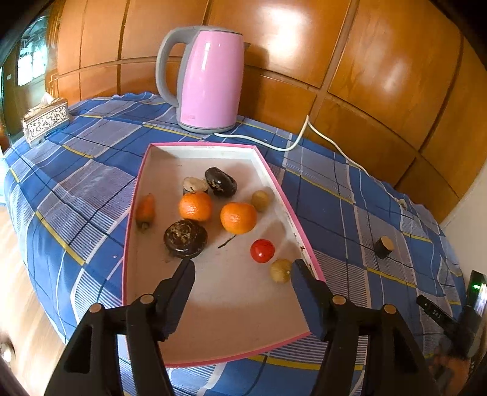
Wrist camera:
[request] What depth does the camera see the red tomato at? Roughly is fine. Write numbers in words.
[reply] nineteen centimetres
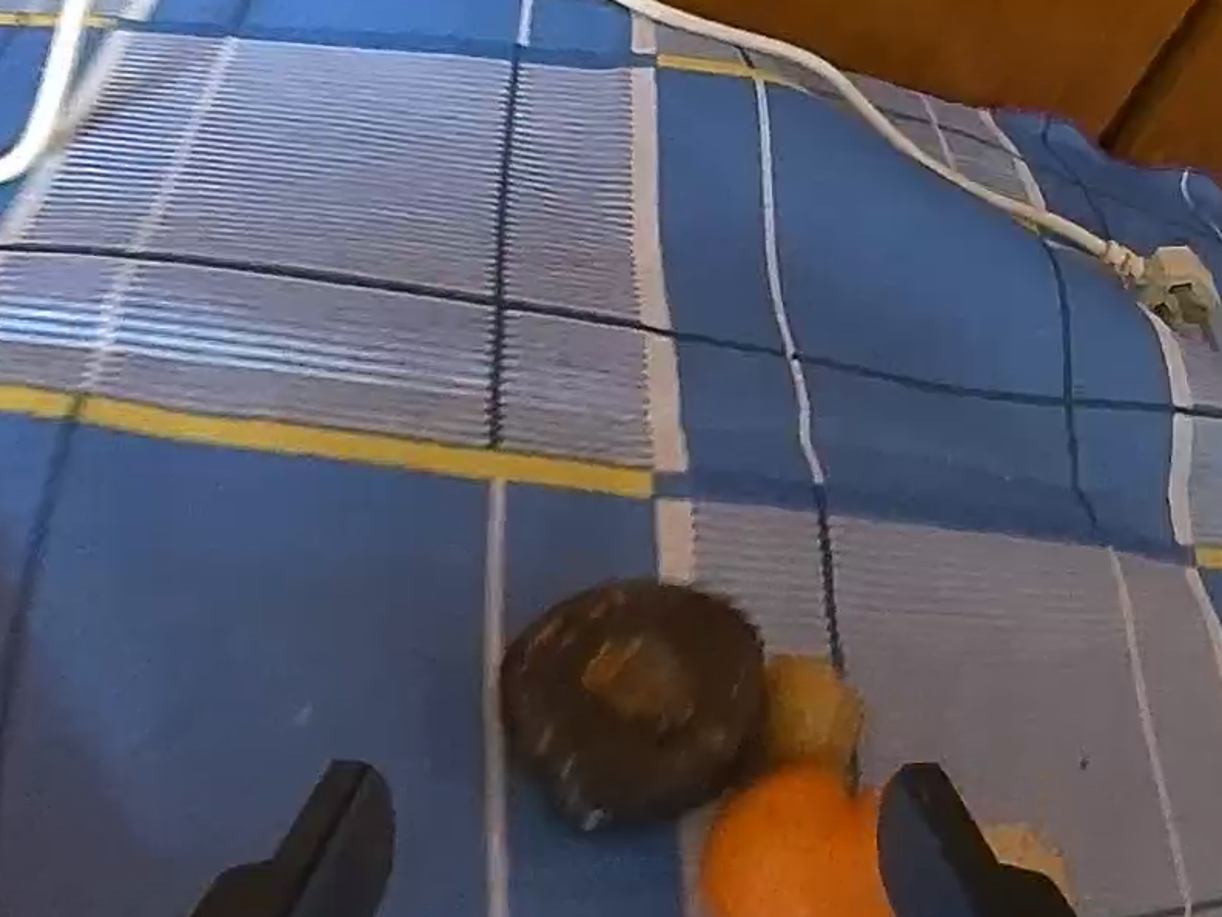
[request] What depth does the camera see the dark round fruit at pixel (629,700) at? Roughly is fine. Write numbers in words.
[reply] sixteen centimetres
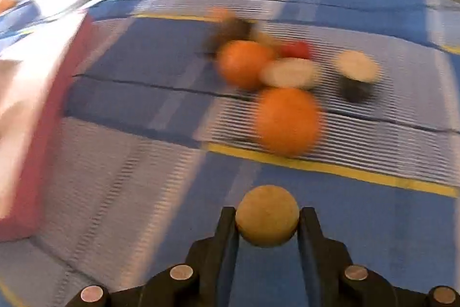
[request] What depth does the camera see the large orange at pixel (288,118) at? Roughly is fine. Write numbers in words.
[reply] sixteen centimetres
